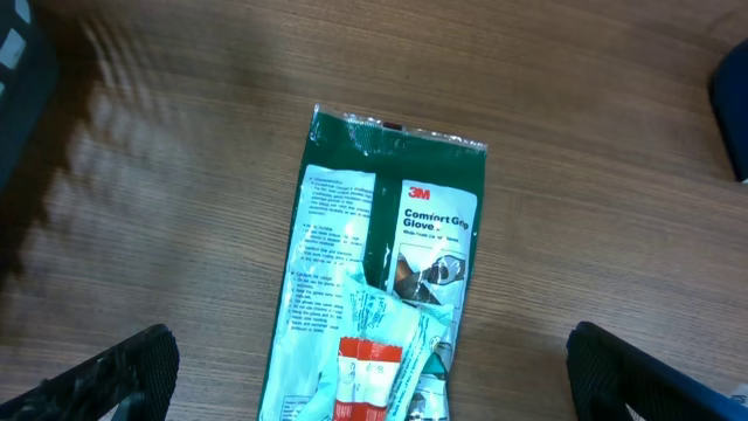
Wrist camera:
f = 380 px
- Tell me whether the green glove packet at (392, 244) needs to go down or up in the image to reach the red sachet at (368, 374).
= down
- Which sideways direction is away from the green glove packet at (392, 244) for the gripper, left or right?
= left
